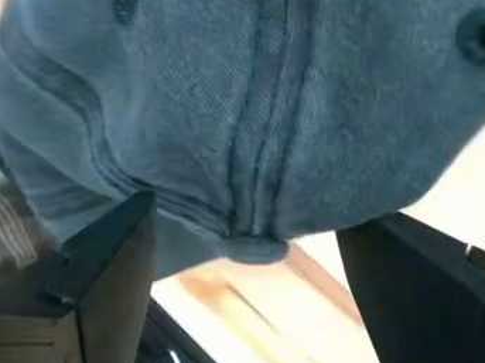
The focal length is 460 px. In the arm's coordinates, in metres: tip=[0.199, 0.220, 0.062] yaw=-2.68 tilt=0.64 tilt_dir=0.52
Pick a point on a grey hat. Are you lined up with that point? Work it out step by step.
Grey hat: pixel (276, 30)
Going straight down, the gripper lands at: (254, 207)
Offset right in the image ≈ 0.003 m
Offset up in the image ≈ 0.042 m
Image right, in the arm's axes = (cos(yaw), sin(yaw)) = (cos(-2.68), sin(-2.68)) = (-0.895, -0.445)
Image up, in the arm's axes = (-sin(yaw), cos(yaw)) = (0.445, -0.895)
Move = offset right * image right + offset up * image up = 0.003 * (-0.895, -0.445) + 0.042 * (0.445, -0.895) = (0.016, -0.039) m
Target = tip + move = (0.199, 0.220) + (0.016, -0.039) = (0.215, 0.181) m
Length of the move = sqrt(0.016^2 + (-0.039)^2) = 0.042 m
Lined up (within 0.02 m)? 0.042 >= 0.02, so no
